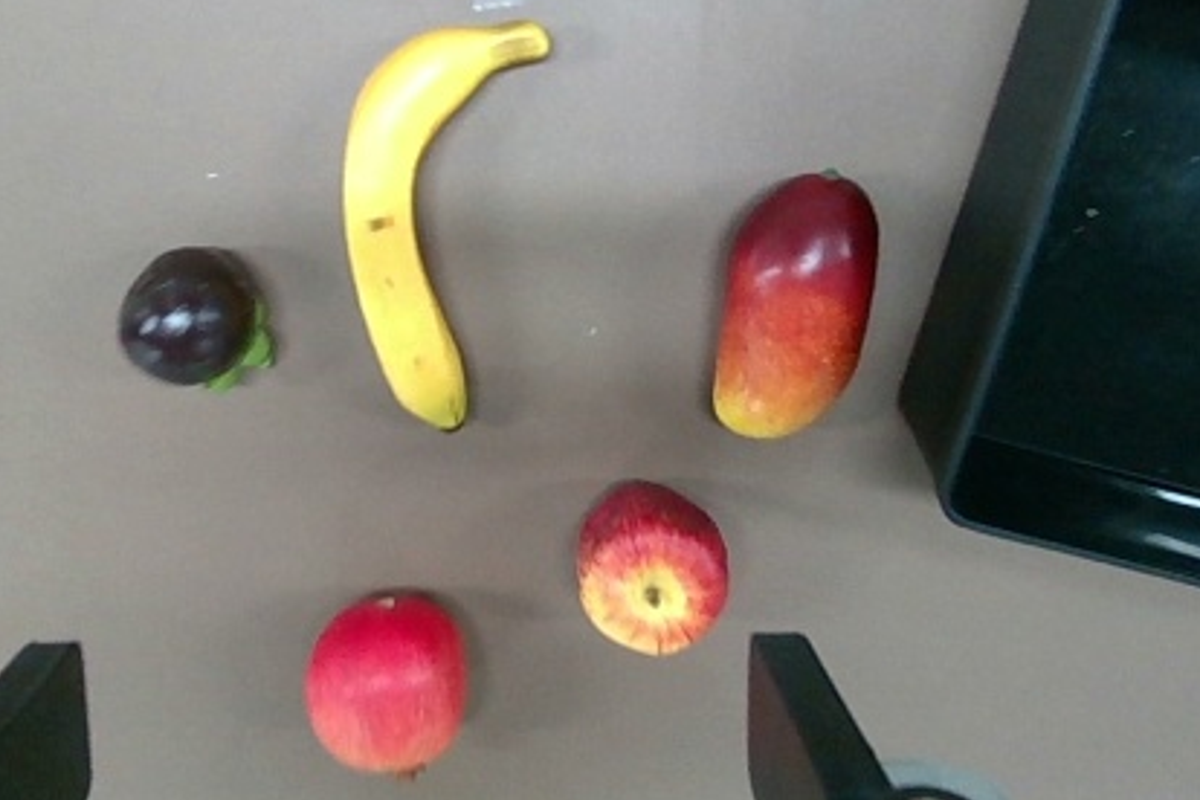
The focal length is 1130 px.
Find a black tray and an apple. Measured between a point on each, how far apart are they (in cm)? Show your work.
Black tray: at (1160, 372), depth ≈ 51.3 cm
Apple: at (650, 552), depth ≈ 48.6 cm
Offset across the image ≈ 25.0 cm
Depth offset = 51.3 - 48.6 = 2.7 cm
Total distance = sqrt(offset across the image^2 + depth offset^2) = sqrt(25.0^2 + 2.7^2) = 25.1 cm
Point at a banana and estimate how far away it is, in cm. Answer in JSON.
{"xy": [413, 94], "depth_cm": 47.8}
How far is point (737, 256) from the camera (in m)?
0.484
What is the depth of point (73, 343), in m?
0.550
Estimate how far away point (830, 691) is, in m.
0.129
